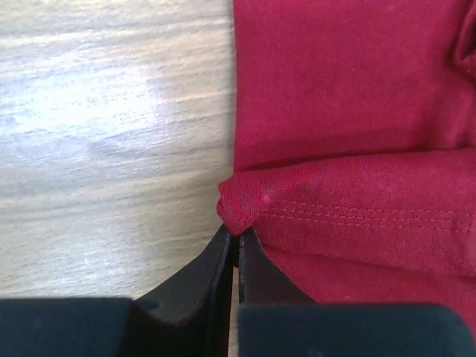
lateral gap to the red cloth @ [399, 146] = 0.067m to the right
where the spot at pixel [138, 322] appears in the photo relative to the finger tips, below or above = below
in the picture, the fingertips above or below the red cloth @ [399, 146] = below
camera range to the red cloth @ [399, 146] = 0.158m
